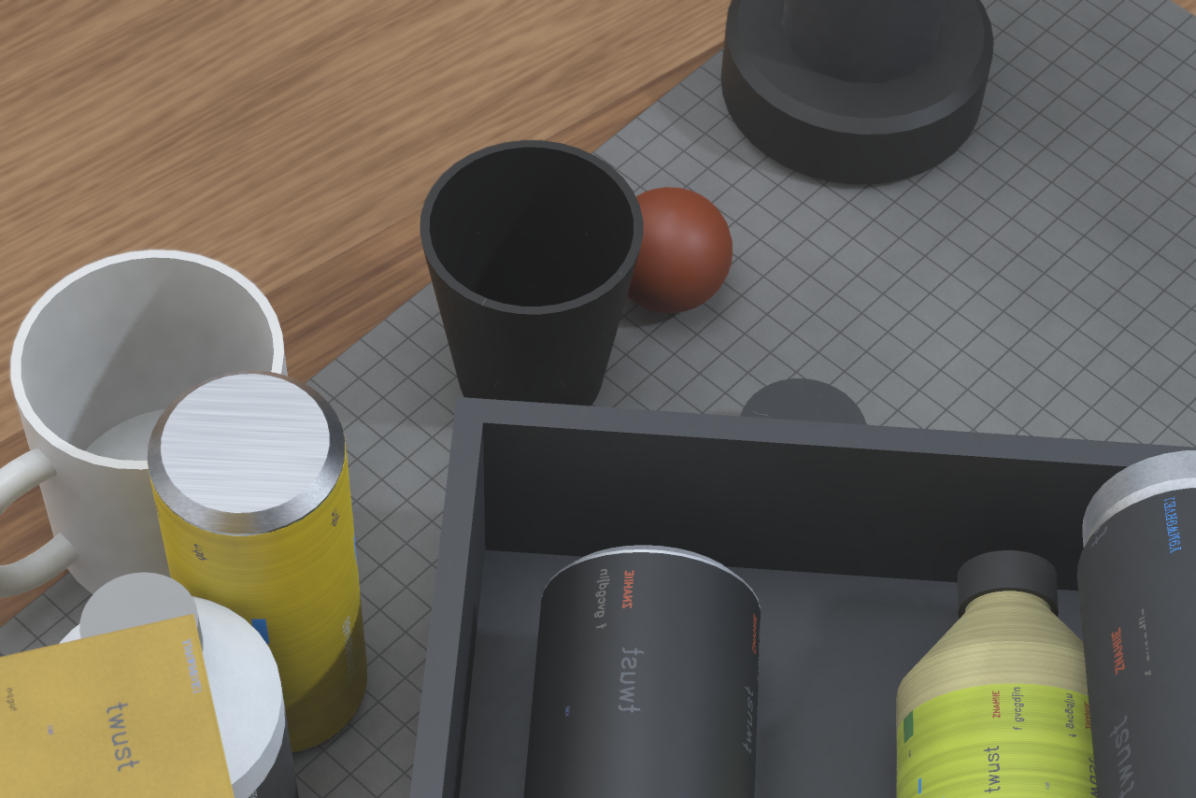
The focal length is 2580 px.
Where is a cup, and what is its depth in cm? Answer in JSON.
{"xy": [531, 256], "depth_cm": 85.8}
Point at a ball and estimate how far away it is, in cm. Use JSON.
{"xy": [679, 251], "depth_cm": 85.3}
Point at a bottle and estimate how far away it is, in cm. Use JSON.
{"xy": [999, 693], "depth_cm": 72.5}
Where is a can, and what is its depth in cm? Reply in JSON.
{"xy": [268, 532], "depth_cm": 67.8}
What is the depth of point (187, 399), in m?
0.70
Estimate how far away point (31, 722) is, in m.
0.56
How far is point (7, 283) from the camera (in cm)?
197.3
